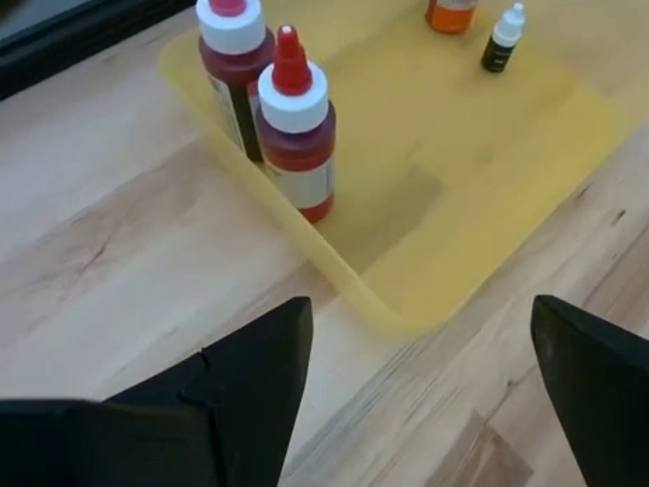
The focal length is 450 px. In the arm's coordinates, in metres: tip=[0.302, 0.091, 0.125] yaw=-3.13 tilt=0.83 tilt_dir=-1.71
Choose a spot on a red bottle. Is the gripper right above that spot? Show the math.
Red bottle: pixel (295, 115)
Spot straight below the gripper: (364, 397)
Offset right in the image ≈ -0.039 m
Offset up in the image ≈ 0.086 m
Image right, in the arm's axes = (cos(yaw), sin(yaw)) = (cos(-3.13), sin(-3.13)) = (-1.000, -0.012)
Image up, in the arm's axes = (-sin(yaw), cos(yaw)) = (0.012, -1.000)
Move = offset right × image right + offset up × image up = -0.039 × (-1.000, -0.012) + 0.086 × (0.012, -1.000) = (0.040, -0.086) m
Target = tip + move = (0.302, 0.091) + (0.040, -0.086) = (0.342, 0.005) m
Length of the move = √(0.040² + (-0.086)²) = 0.095 m
Lined up (within 0.02 m)? 0.095 ≥ 0.02, so no
